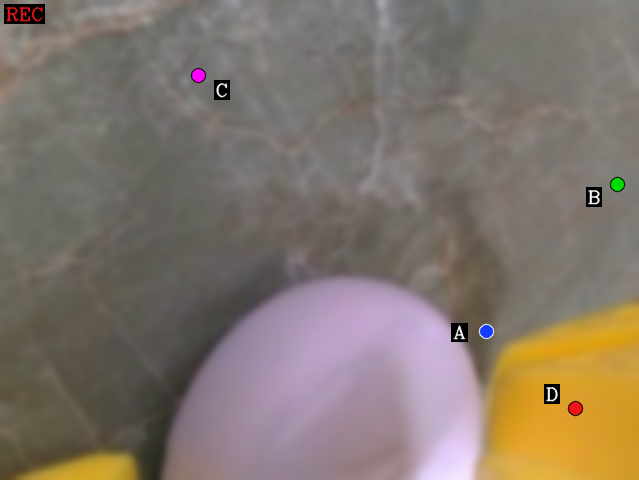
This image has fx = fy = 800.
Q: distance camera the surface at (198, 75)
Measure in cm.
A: 9.4 centimeters
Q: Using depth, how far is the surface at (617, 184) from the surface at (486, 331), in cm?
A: 5.3 centimeters
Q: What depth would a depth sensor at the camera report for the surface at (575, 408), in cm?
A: 11.0 centimeters
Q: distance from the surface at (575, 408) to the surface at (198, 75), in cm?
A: 6.7 centimeters
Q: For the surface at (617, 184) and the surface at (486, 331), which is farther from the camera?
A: the surface at (617, 184)
